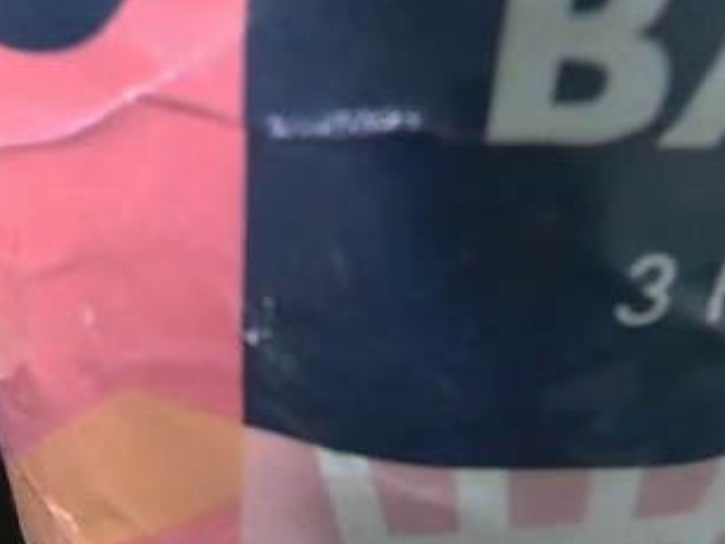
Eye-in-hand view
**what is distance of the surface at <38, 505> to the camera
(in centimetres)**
6 cm

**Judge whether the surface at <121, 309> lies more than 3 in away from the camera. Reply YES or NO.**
NO

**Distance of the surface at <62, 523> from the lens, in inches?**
2 in

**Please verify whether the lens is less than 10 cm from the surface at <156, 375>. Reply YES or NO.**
YES

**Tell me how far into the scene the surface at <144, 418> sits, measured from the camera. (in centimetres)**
5 cm

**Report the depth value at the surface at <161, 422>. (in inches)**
2 in

